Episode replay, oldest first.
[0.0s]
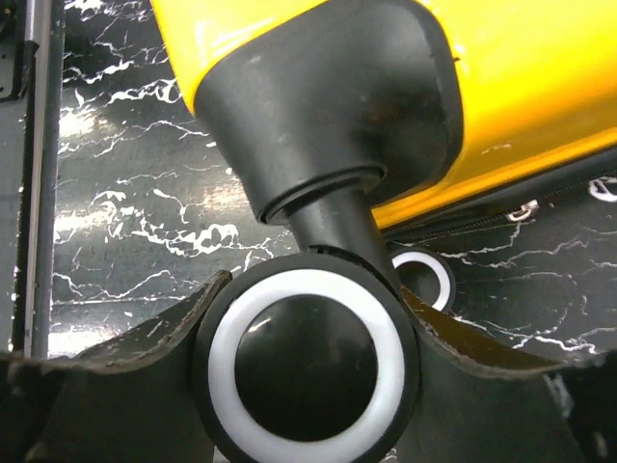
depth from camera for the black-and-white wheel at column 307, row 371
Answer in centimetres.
8.6 centimeters.
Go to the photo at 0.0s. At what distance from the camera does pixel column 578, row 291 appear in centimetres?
Maybe 27.2 centimeters.
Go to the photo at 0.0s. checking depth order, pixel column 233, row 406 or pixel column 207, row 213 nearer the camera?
Pixel column 233, row 406, by the look of it.
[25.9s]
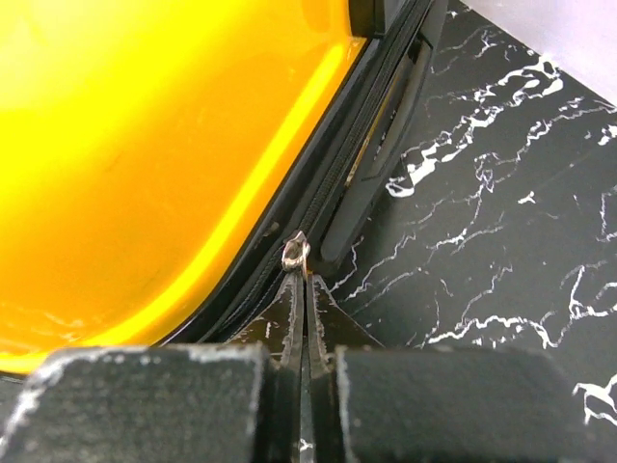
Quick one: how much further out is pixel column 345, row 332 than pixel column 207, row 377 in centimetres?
I'd say 5.0 centimeters.
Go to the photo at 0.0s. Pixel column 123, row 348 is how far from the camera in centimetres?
Close to 7.7 centimeters.
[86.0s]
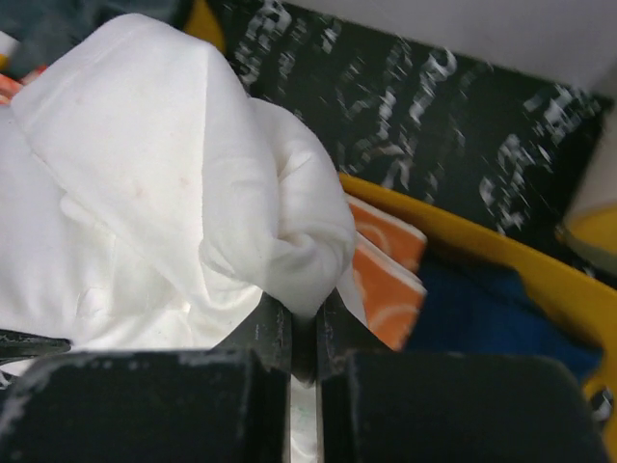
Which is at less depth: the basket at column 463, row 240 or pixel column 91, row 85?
Looks like pixel column 91, row 85.
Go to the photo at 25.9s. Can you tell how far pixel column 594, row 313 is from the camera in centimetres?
Around 25.1 centimeters.
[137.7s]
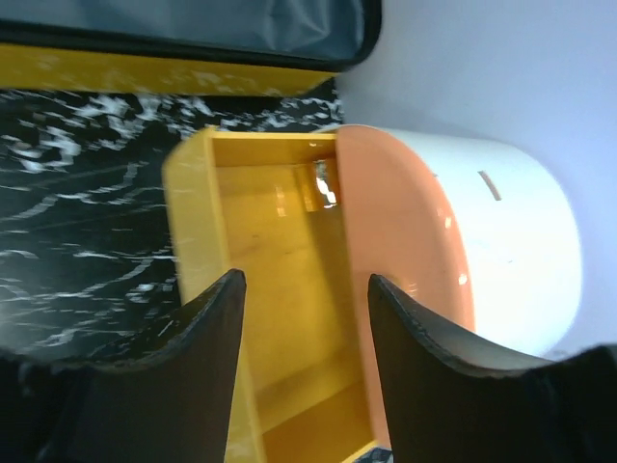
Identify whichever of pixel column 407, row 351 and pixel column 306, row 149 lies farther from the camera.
Pixel column 306, row 149 is further away.
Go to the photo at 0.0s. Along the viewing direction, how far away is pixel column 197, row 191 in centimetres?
It's about 35.4 centimeters away.
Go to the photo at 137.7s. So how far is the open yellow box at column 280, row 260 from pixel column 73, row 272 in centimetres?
17.0 centimeters or so.
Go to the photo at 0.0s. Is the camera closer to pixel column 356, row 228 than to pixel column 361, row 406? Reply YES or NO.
NO.
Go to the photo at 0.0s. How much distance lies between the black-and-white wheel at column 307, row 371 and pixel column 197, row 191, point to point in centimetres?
Around 29.7 centimeters, point to point.
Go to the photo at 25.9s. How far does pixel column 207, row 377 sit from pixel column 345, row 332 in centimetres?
It comes to 5.4 centimeters.
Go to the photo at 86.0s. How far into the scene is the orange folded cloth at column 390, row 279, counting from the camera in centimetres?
The camera is 27.6 centimeters from the orange folded cloth at column 390, row 279.
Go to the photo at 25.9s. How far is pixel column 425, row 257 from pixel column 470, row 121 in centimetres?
That's roughly 14.0 centimeters.
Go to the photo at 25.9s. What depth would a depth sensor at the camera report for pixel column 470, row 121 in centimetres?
33.0 centimeters, roughly.
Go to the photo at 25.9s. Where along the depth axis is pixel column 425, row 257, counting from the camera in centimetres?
It's 27.7 centimeters away.
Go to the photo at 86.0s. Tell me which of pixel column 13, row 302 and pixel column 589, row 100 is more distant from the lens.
Probably pixel column 589, row 100.
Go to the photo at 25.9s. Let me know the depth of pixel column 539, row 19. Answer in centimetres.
Roughly 37.0 centimeters.
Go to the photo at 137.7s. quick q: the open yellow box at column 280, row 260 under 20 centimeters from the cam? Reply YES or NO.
NO.
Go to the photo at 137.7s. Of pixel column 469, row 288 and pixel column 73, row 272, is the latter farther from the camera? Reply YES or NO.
YES.
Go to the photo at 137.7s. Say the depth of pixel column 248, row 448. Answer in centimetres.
Pixel column 248, row 448 sits about 21.1 centimeters away.
